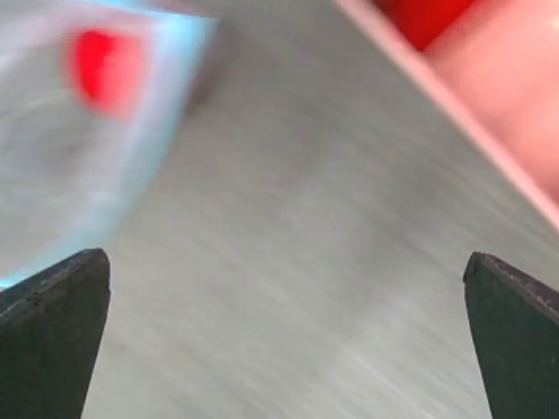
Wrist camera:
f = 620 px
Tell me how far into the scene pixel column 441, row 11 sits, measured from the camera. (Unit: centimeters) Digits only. 33.9
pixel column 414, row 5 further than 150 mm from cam yep
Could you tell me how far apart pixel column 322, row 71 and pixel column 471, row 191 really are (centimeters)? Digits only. 12.7
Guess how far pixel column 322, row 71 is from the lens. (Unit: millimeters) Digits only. 416
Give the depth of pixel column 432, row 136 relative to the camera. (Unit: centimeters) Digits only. 39.9
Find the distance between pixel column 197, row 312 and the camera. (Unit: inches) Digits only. 17.0
